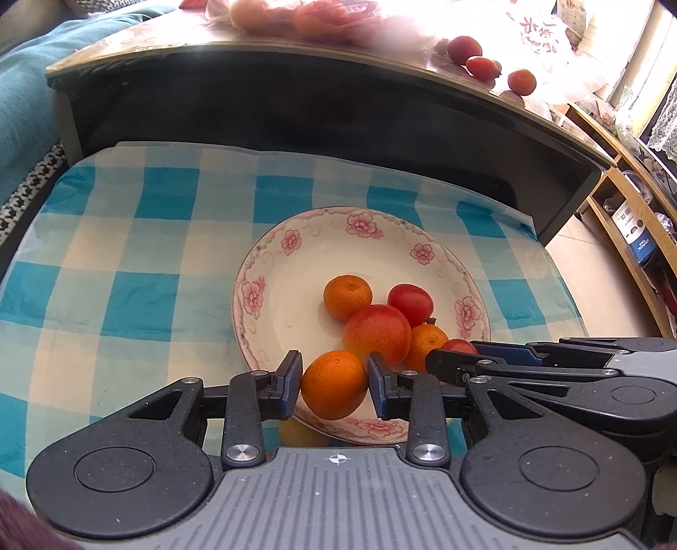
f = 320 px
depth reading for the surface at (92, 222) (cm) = 21.7
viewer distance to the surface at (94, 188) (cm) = 22.8
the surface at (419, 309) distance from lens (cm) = 21.8
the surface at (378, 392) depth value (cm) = 11.0
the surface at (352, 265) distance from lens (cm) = 25.6
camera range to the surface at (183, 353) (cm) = 19.1
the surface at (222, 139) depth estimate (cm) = 25.4
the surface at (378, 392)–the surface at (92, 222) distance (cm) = 27.6
